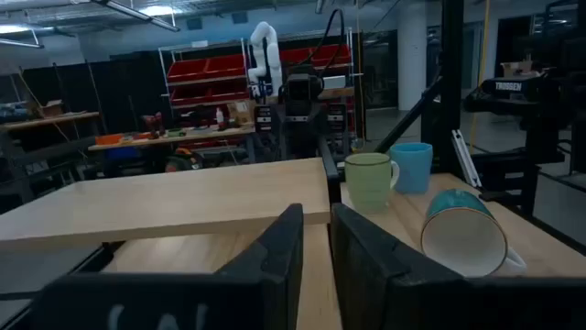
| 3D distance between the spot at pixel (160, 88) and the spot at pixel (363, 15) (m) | 3.14 |
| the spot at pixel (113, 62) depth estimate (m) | 4.21 |
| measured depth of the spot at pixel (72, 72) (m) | 4.26 |
